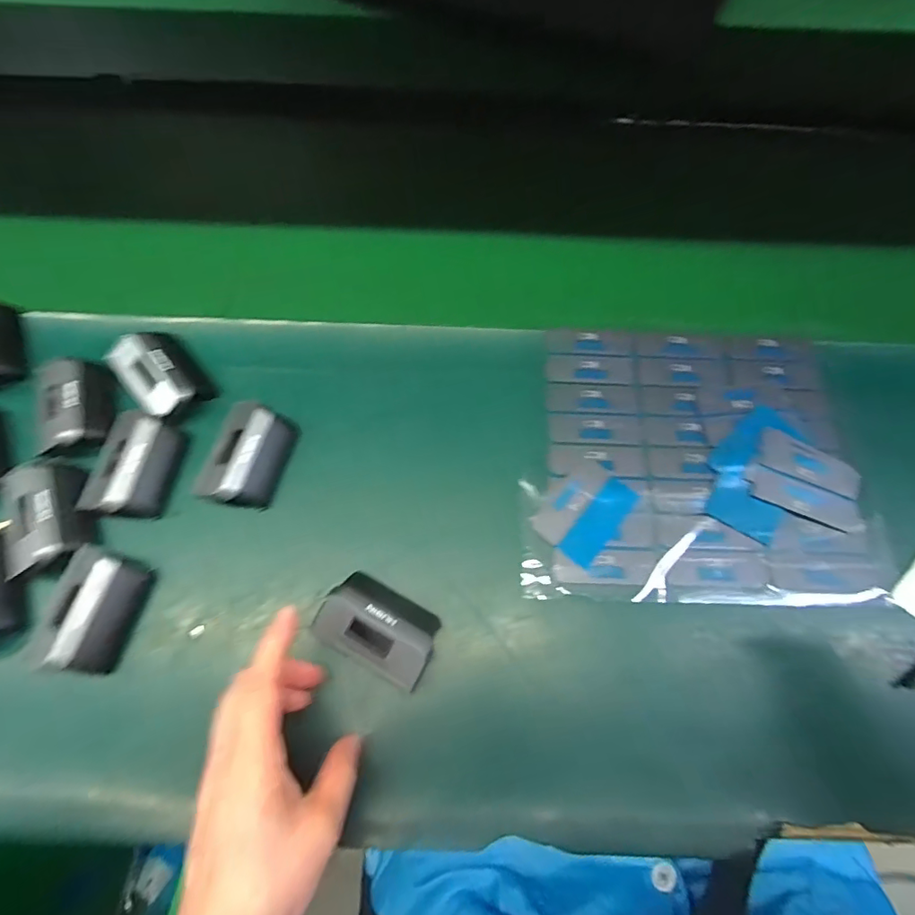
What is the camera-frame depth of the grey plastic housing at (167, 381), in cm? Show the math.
Edges: (126, 334), (189, 410)
Actual span across the line of sight ≈ 7.4 cm
Span in the image = √((189 - 126)² + (410 - 334)²) = 99 px
Focal length ≈ 510 px
Distance from the camera = focal length × actual span / span in the image = 510 × 7.4 / 99 = 38.1 cm
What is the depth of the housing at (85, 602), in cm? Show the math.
Edges: (117, 555), (69, 671)
Actual span across the line of sight ≈ 8.0 cm
Span in the image = √((117 - 69)² + (671 - 555)²) = 126 px
Distance from the camera = focal length × actual span / span in the image = 510 × 8.0 / 126 = 32.4 cm
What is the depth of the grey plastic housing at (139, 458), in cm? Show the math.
Edges: (140, 411), (99, 514)
Actual span across the line of sight ≈ 7.9 cm
Span in the image = √((140 - 99)² + (514 - 411)²) = 111 px
Distance from the camera = focal length × actual span / span in the image = 510 × 7.9 / 111 = 36.3 cm
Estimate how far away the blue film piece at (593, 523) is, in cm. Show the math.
Edges: (629, 486), (572, 562)
Actual span across the line of sight ≈ 6.7 cm
Span in the image = √((629 - 572)² + (562 - 486)²) = 95 px
Distance from the camera = focal length × actual span / span in the image = 510 × 6.7 / 95 = 36.0 cm
